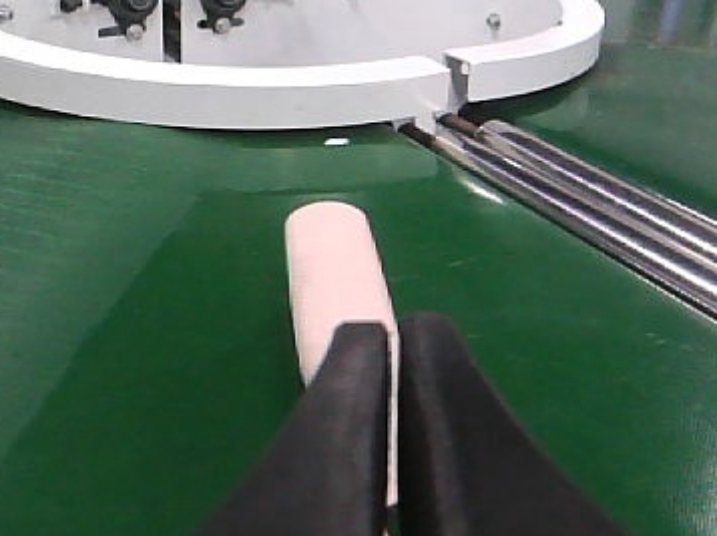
the broom at pixel (340, 274) forward offset from the fingertips along the tool axis (cm):
24.8
left/right shift for the broom at pixel (340, 274) (cm; use signs: + is right):
-1.6
